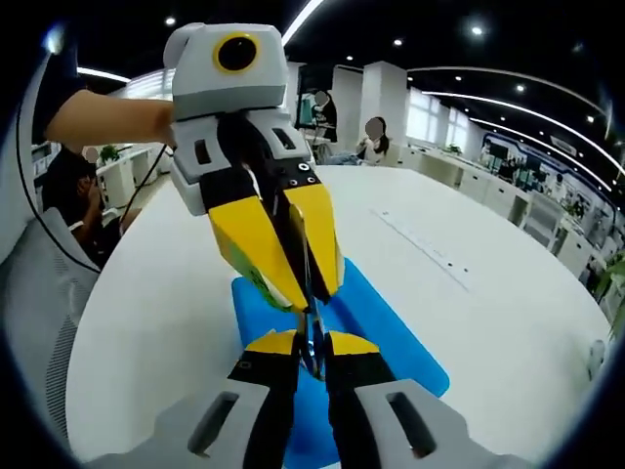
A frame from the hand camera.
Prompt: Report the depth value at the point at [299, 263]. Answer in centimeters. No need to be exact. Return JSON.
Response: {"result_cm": 8}

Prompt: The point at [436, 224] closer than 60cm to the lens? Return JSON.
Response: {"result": true}

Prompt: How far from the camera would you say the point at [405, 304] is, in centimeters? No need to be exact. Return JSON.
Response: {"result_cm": 23}

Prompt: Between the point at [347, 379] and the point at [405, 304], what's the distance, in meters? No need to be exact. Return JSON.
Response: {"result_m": 0.20}

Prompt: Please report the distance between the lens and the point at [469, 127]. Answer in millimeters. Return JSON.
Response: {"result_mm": 4368}

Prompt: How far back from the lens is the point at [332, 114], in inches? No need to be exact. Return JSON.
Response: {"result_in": 73}

